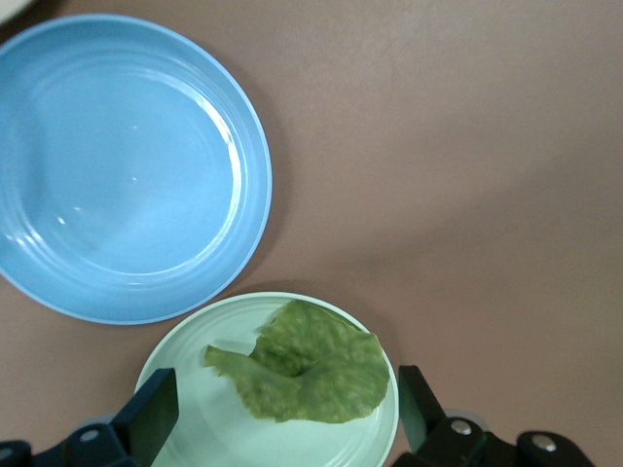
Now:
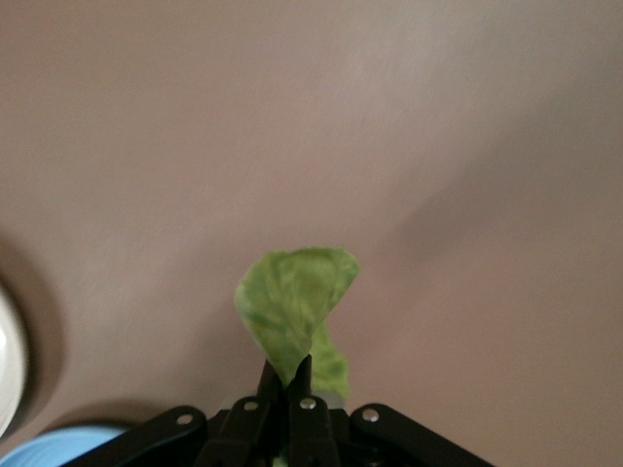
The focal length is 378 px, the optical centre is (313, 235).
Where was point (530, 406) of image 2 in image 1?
[607, 123]
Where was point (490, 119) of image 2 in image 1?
out of view
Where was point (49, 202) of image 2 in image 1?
out of view
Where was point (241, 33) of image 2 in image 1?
out of view
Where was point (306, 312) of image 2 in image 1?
moved
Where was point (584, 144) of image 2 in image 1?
out of view
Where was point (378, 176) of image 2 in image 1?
out of view
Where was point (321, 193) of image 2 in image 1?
out of view
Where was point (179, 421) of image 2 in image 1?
on the gripper
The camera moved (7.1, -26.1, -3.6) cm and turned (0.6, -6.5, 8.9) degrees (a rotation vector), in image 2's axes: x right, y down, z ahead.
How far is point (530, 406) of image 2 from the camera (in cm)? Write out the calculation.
In image 1: (607, 123)
Lens distortion: small
Corrected for the turn = (607, 123) rotated by (-0.6, 6.5, -8.9) degrees = (658, 64)
Shift in y = 64 − 406 = -342 px
Pixels from centre = 64 − 235 = -171 px
Depth = (focal length × move down − pixels from centre × move ahead) ÷ shift = (378 × (-26.1) − (-171) × (-3.6)) ÷ (-342) = (-9865.8 − 615.6) ÷ (-342) = -10481.4 ÷ (-342) = 30.6 cm
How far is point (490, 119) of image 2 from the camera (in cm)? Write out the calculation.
In image 1: out of view, so can't triangulate
Depth ≈ 26.9 cm
